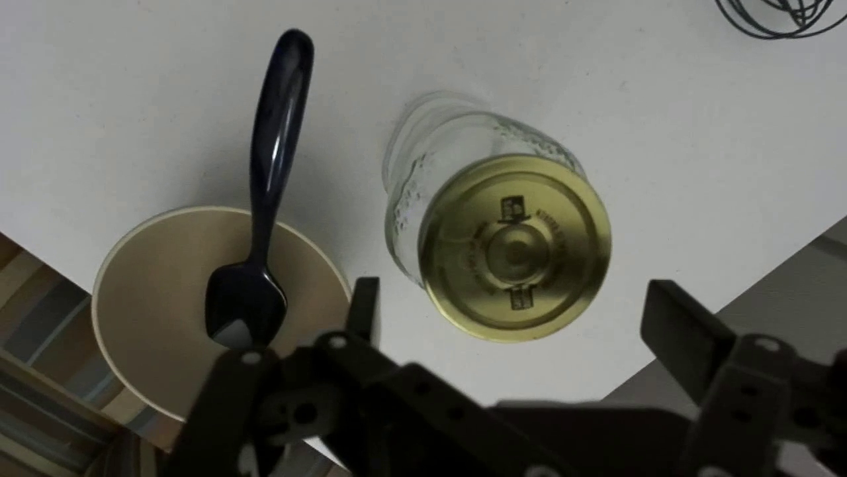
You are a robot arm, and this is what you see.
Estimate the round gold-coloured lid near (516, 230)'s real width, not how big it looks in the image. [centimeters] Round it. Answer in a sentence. A grasp on the round gold-coloured lid near (516, 230) requires a jaw opening of about 6 centimeters.
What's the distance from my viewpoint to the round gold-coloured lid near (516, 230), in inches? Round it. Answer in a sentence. The camera sees the round gold-coloured lid near (516, 230) at a depth of 6 inches.
